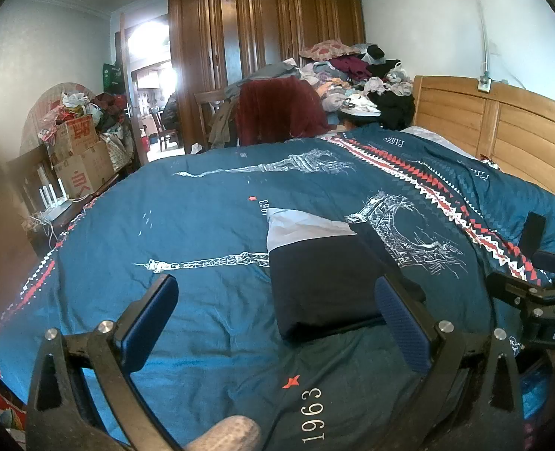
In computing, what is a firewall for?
Blocking unwanted network traffic
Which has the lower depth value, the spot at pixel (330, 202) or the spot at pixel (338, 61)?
the spot at pixel (330, 202)
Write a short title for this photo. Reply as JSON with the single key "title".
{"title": "Folded garment on a bed, with a heap of clothes behind"}
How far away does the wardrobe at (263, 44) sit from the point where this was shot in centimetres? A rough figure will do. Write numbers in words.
one hundred sixty-three centimetres
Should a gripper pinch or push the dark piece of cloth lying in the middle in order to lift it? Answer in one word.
Pinch
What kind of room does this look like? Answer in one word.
Bedroom
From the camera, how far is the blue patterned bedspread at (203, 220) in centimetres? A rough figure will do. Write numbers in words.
sixty-four centimetres
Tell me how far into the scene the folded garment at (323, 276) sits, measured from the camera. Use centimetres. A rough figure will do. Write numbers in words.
forty centimetres
